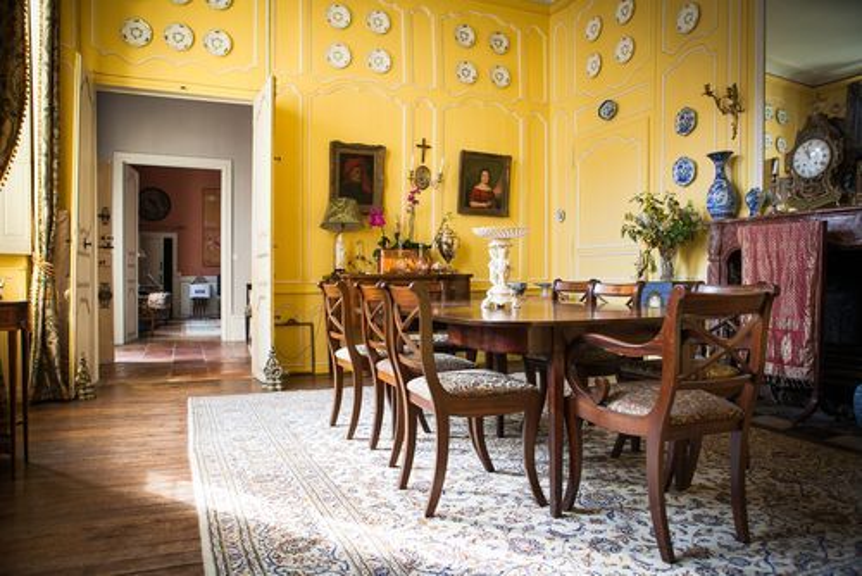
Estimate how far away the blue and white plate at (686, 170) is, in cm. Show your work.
Opposite edges: (685, 156), (684, 187)
Actual span ≈ 25.7 cm
Span in the image = √((685 - 684)² + (187 - 156)²) = 31 px
Focal length ≈ 600 px
Depth = focal length · actual span / span in the image = 600 · 25.7 / 31 = 497.4 cm
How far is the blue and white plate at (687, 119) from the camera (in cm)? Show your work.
Opposite edges: (685, 106), (685, 136)
Actual span ≈ 24.5 cm
Span in the image = 136 - 106 = 30 px
Depth = focal length · actual span / span in the image = 600 · 24.5 / 30 = 490.0 cm
